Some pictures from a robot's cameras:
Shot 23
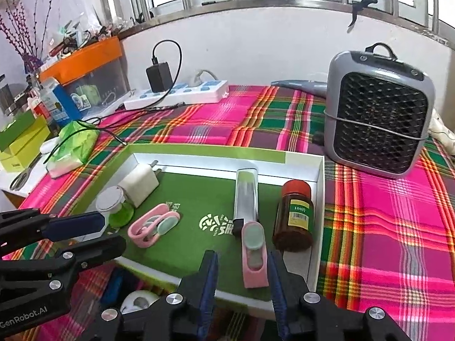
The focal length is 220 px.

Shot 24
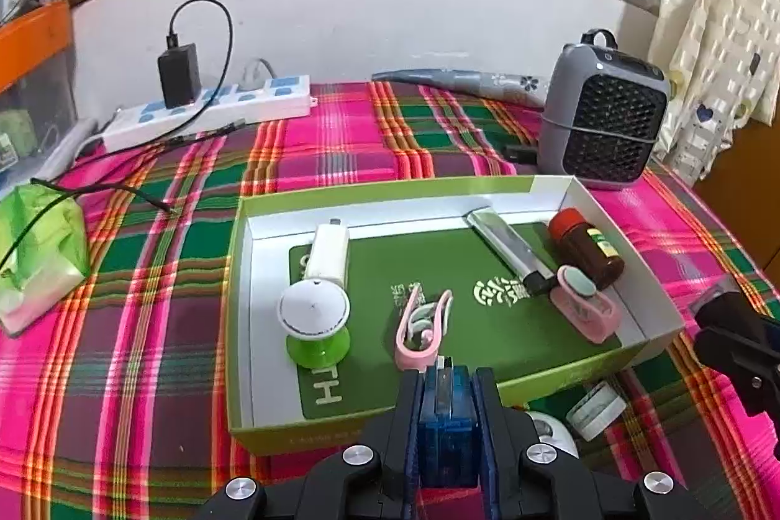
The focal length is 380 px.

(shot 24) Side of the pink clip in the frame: right.
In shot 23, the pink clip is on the left.
